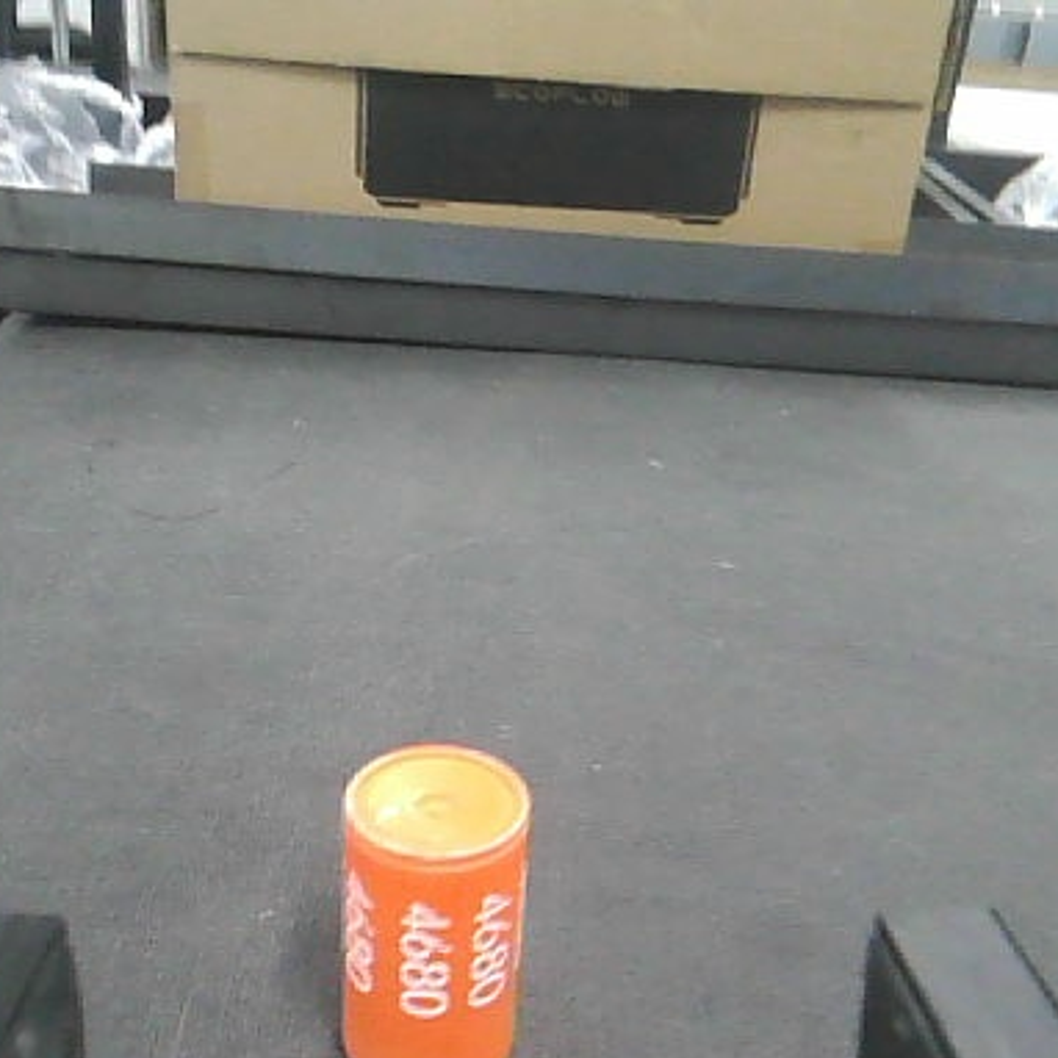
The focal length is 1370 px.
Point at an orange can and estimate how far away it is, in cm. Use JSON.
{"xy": [438, 815], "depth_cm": 33.0}
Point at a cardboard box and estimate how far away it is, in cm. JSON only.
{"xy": [740, 123], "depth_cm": 83.4}
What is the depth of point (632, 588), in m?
0.608
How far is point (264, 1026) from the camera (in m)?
0.371
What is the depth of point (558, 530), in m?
0.655
